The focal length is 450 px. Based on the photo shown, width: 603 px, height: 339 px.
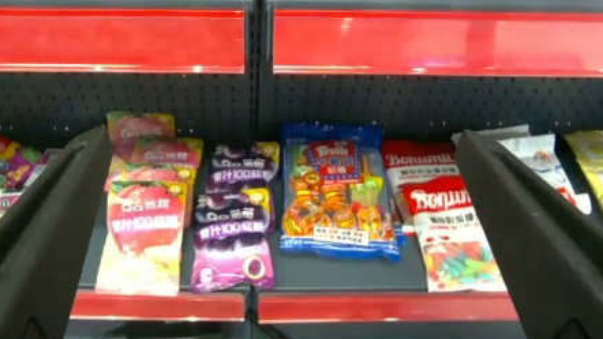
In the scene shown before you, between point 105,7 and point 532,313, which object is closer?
point 532,313

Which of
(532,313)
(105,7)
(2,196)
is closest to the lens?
(532,313)

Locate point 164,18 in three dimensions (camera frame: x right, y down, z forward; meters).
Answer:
(-0.088, -0.097, 0.274)

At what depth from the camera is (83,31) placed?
27.9 centimetres

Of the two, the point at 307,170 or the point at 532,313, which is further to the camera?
the point at 307,170

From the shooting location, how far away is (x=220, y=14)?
273 millimetres

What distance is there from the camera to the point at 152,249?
55.1 cm

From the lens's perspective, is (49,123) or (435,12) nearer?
(435,12)

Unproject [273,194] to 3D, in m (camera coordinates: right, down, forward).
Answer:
(-0.043, 0.036, 0.654)

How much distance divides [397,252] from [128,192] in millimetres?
371

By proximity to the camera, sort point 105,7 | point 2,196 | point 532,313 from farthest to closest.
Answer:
point 2,196 → point 105,7 → point 532,313

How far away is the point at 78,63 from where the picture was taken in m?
0.292

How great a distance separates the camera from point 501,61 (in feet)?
1.057

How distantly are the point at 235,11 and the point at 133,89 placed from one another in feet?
1.478

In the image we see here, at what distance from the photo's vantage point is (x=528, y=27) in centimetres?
30.8

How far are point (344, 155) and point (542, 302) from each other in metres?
0.589

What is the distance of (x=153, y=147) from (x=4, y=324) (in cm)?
64.0

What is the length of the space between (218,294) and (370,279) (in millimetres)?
195

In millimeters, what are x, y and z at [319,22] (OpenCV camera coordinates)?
(11, -94, 284)

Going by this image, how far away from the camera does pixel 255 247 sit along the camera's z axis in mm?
579

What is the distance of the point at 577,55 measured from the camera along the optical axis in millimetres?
326

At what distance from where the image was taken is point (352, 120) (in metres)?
0.751

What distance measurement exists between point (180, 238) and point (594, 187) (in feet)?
2.067
